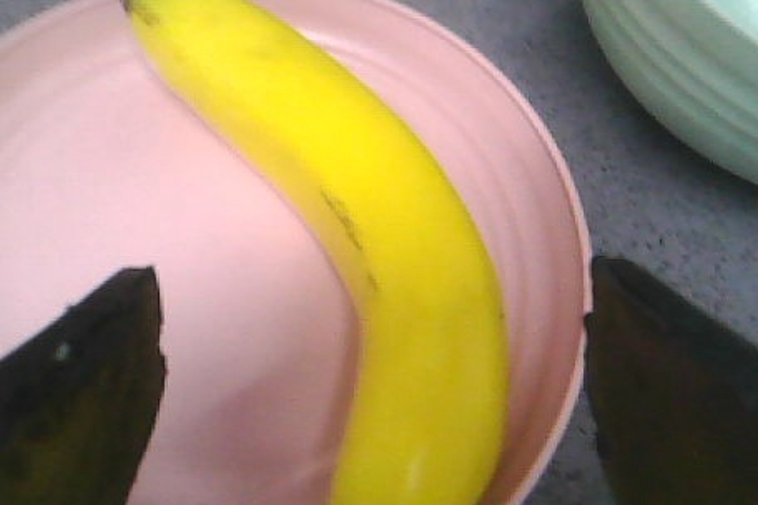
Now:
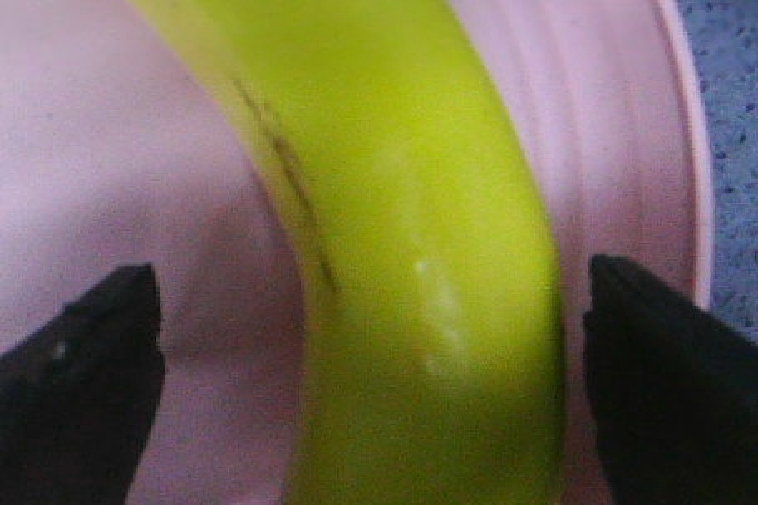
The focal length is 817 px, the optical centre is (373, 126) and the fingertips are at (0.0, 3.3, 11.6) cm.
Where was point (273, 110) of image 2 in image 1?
[341, 202]
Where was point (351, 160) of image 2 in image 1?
[382, 213]
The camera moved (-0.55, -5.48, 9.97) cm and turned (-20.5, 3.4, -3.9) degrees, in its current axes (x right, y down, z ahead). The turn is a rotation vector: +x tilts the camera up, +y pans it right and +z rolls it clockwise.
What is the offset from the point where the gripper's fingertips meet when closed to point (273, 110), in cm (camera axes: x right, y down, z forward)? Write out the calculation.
Same point in image 1: (341, 202)
Lens distortion: small
With the camera's turn undone = (341, 202) rotated by (20.5, -3.4, 3.9) degrees = (295, -100)
Shift in y = -100 - 110 = -210 px
Pixels from centre = -100 - 126 = -226 px
Depth = (focal length * move down - pixels from centre * move ahead) / shift = (817 * (-5.48) - (-226) * 9.97) / (-210) = (-4477.16 - (-2253.22)) / (-210) = -2223.94 / (-210) = 10.6 cm
Right of the camera = (x - centre x) * depth / focal length = (273 - 373) * 10.6 / 817 = -1.3 cm
Down from the camera = (y - centre y) * depth / focal length = (110 - 126) * 10.6 / 817 = -0.2 cm
From the fingertips = (right, down, depth) - fingertips = (-1.3, -0.2, 10.6) - (0.0, 3.3, 11.6) = (-1.3, -3.5, -1.0) cm
Would closing now pinch that exact spot? no
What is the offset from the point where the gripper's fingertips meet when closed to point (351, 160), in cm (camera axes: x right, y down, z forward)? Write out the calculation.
Same point in image 1: (382, 213)
Lens distortion: small
With the camera's turn undone = (382, 213) rotated by (20.5, -3.4, 3.9) degrees = (337, -85)
Shift in y = -85 - 160 = -245 px
Pixels from centre = -85 - 126 = -211 px
Depth = (focal length * move down - pixels from centre * move ahead) / shift = (817 * (-5.48) - (-211) * 9.97) / (-245) = (-4477.16 - (-2103.67)) / (-245) = -2373.49 / (-245) = 9.7 cm
Right of the camera = (x - centre x) * depth / focal length = (351 - 373) * 9.7 / 817 = -0.3 cm
Down from the camera = (y - centre y) * depth / focal length = (160 - 126) * 9.7 / 817 = 0.4 cm
From the fingertips = (right, down, depth) - fingertips = (-0.3, 0.4, 9.7) - (0.0, 3.3, 11.6) = (-0.3, -2.9, -1.9) cm
Would closing now pinch that exact spot? no
